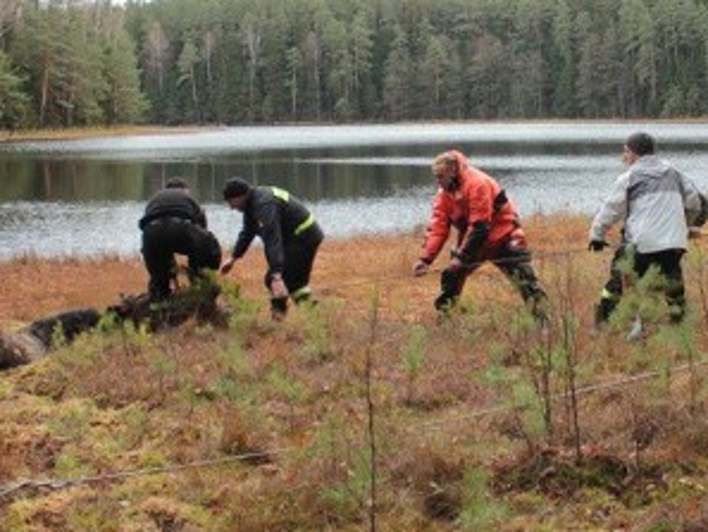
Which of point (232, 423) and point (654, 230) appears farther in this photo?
point (654, 230)

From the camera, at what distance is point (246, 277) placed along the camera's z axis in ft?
65.7

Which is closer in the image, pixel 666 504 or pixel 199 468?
pixel 666 504

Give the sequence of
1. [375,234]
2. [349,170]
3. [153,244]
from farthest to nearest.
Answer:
[349,170] → [375,234] → [153,244]

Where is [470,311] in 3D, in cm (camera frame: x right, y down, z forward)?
(120, 47, 1095)

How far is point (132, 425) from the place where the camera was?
317 inches

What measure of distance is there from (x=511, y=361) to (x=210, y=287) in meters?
3.95

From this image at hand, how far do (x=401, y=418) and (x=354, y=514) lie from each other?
67.0 inches

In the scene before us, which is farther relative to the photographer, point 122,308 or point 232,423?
point 122,308

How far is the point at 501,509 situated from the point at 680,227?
4.40 m

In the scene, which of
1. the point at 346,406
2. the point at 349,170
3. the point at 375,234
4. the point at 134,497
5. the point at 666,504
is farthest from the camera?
the point at 349,170

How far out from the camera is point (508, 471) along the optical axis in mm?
6149

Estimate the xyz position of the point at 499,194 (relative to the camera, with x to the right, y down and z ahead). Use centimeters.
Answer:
(141, -69, 1028)

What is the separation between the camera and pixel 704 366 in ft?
25.6

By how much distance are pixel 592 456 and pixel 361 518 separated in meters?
1.37

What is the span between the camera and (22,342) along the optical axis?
464 inches

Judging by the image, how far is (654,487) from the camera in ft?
18.7

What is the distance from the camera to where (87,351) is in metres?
10.3

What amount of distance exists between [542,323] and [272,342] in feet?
8.94

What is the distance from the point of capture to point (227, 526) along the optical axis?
5.86 m

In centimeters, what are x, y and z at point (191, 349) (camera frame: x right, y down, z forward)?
(-151, 79, 1055)

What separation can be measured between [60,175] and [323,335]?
137 feet

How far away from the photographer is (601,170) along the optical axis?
4424 cm
